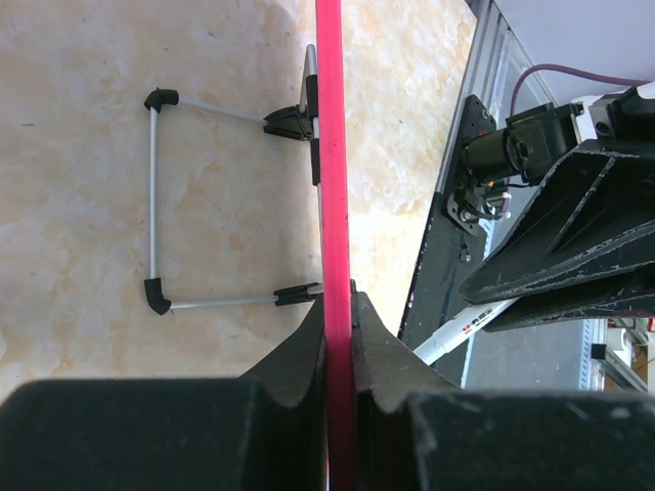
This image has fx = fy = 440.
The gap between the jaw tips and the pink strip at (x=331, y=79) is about 0.073 m.
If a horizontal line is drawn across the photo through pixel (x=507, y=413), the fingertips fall above it.
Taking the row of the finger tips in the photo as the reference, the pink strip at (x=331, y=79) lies above it.
